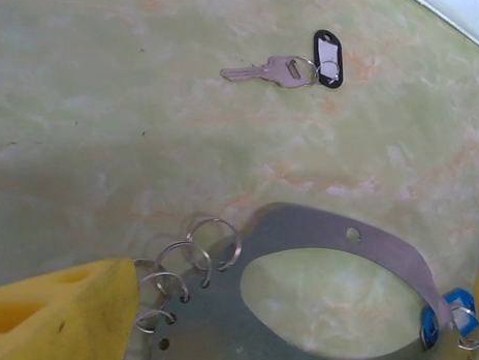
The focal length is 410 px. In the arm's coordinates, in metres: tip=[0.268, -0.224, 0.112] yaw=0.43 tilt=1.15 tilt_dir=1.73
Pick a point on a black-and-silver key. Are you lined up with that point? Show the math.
Black-and-silver key: pixel (291, 69)
Going straight down, the gripper lands at: (185, 308)
Offset right in the image ≈ 0.042 m
Offset up in the image ≈ 0.141 m
Image right, in the arm's axes = (cos(yaw), sin(yaw)) = (cos(0.43), sin(0.43)) = (0.909, 0.417)
Image up, in the arm's axes = (-sin(yaw), cos(yaw)) = (-0.417, 0.909)
Move = offset right × image right + offset up × image up = 0.042 × (0.909, 0.417) + 0.141 × (-0.417, 0.909) = (-0.021, 0.146) m
Target = tip + move = (0.268, -0.224) + (-0.021, 0.146) = (0.247, -0.078) m
Distance to move = √((-0.021)² + 0.146²) = 0.148 m
Lined up (within 0.02 m)? 0.148 ≥ 0.02, so no
